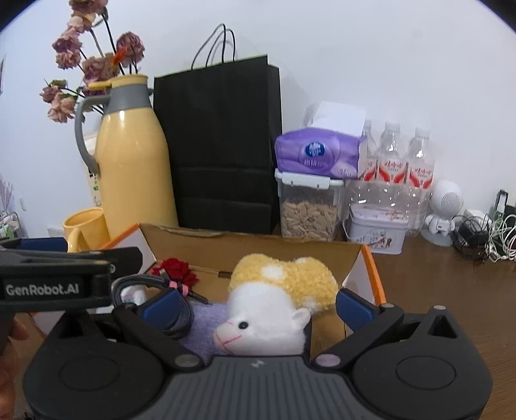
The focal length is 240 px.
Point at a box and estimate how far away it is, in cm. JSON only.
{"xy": [310, 200], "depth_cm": 37.8}
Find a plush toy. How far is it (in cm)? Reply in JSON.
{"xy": [274, 296], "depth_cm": 17.0}
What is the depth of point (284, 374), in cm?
5.1
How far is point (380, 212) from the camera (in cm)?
38.7
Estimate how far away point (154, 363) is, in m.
0.051
